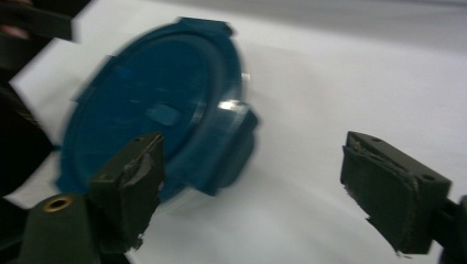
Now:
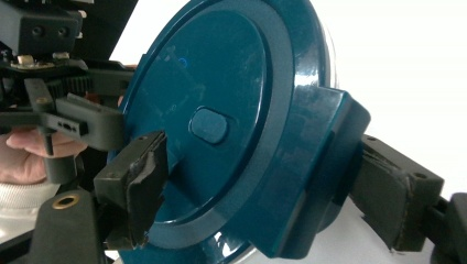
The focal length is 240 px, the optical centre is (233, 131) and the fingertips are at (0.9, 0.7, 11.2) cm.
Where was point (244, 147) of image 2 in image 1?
[187, 131]
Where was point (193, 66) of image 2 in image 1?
[153, 76]
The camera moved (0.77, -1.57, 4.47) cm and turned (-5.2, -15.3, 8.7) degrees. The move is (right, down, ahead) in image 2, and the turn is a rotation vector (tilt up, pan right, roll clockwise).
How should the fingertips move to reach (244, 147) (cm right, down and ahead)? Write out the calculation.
In image 1: (187, 131)
Lens distortion: small
With the camera's turn undone = (187, 131) rotated by (5.2, 15.3, -8.7) degrees = (250, 111)
Parallax in y = 111 - 147 = -36 px
Pixels from centre = 111 - 131 = -20 px
Depth = (focal length × move down - pixels from centre × move ahead) / parallax = (240 × (-1.57) - (-20) × 4.47) / (-36) = (-376.8 - (-89.4)) / (-36) = -287.4 / (-36) = 8.0 cm
Right of the camera = (x - centre x) × depth / focal length = (244 - 233) × 8.0 / 240 = 0.4 cm
Down from the camera = (y - centre y) × depth / focal length = (147 - 131) × 8.0 / 240 = 0.5 cm
Offset = (right, down, depth) - fingertips = (0.4, 0.5, 8.0) - (0.9, 0.7, 11.2) = (-0.5, -0.2, -3.2) cm
Is that point where the fingertips would close? maybe
